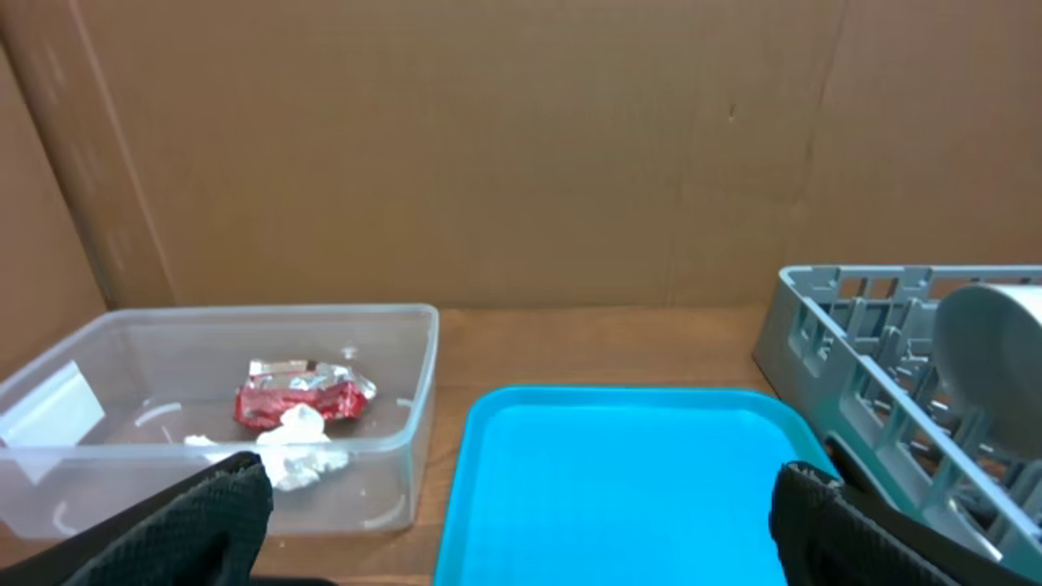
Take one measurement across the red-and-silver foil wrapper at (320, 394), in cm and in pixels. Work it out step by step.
True size ≈ 11.8 cm
Opposite edges: (236, 394), (375, 394)
Apparent size = 375 - 236 = 139 px
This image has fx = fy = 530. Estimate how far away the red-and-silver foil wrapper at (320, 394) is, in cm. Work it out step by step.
Distance from the camera = focal length * true size / apparent size = 530 * 11.8 / 139 = 45.0 cm
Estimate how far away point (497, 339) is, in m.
0.626
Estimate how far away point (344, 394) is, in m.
0.480
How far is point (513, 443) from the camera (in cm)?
46.8
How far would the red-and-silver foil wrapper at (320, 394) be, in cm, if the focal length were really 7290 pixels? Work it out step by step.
Distance from the camera = focal length * true size / apparent size = 7290 * 11.8 / 139 = 618.9 cm
